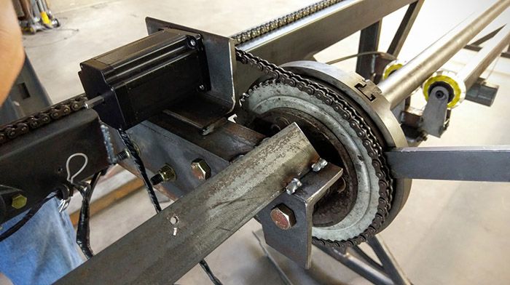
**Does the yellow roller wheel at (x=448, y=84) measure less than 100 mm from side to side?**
Yes.

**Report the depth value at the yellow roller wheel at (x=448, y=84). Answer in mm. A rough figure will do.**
915

